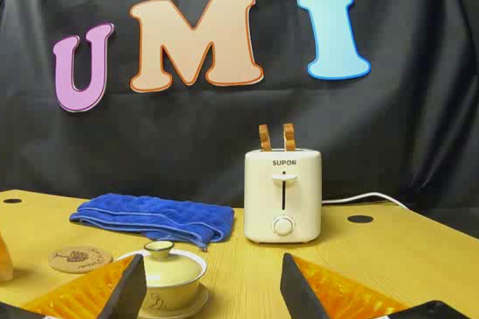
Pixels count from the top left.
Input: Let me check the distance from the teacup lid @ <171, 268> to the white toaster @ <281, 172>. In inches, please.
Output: about 10.6 inches
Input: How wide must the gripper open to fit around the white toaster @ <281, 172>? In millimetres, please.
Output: about 129 millimetres
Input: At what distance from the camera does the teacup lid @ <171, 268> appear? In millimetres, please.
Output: about 224 millimetres
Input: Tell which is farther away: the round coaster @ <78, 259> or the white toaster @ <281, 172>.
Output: the white toaster
